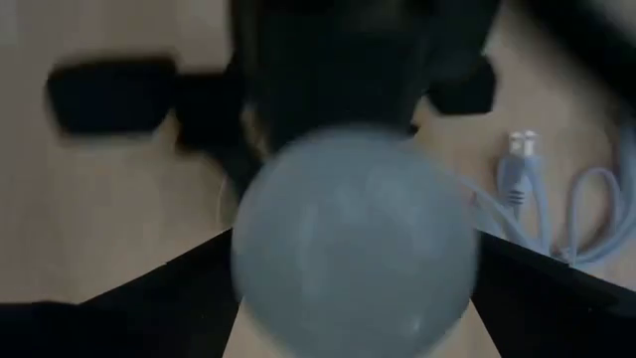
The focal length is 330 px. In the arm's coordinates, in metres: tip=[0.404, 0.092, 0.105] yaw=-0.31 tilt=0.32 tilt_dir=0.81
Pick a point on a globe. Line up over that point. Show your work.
Globe: pixel (354, 239)
Going straight down, the gripper lands at: (352, 236)
Error right in the image ≈ -0.009 m
Error up in the image ≈ 0.009 m
Image right, in the arm's axes = (cos(yaw), sin(yaw)) = (cos(-0.31), sin(-0.31)) = (0.952, -0.305)
Image up, in the arm's axes = (-sin(yaw), cos(yaw)) = (0.305, 0.952)
Move = error right × image right + error up × image up = -0.009 × (0.952, -0.305) + 0.009 × (0.305, 0.952) = (-0.006, 0.011) m
Target = tip + move = (0.404, 0.092) + (-0.006, 0.011) = (0.398, 0.103) m
Length of the move = √((-0.006)² + 0.011²) = 0.013 m
Lined up before moving (within 0.02 m)? 0.013 < 0.02, so yes
